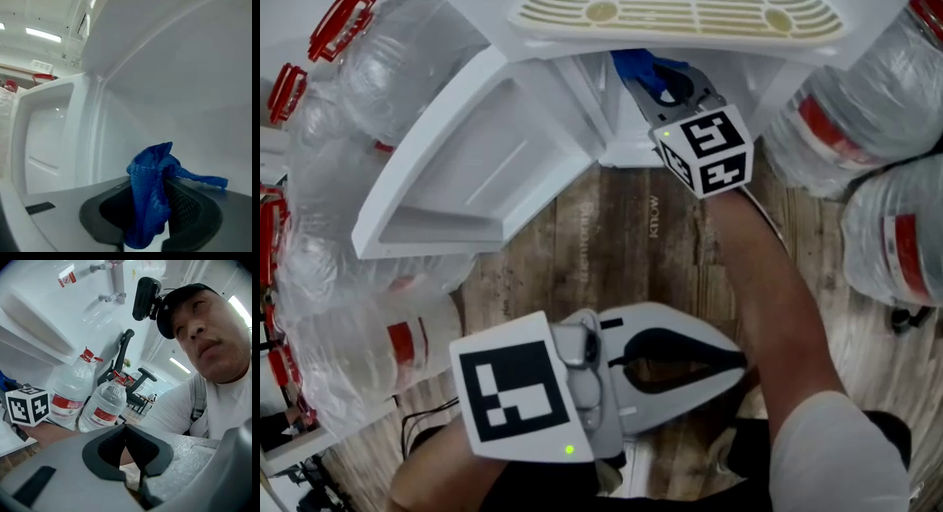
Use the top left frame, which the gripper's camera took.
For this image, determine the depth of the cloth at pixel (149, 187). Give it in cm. About 8.3 centimeters from the camera.
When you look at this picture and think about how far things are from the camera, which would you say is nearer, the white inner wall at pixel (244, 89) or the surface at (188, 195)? The surface at (188, 195) is nearer.
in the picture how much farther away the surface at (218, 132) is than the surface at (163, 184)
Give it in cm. 4.2 centimeters farther.
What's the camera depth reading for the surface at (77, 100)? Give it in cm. Approximately 15.7 centimeters.
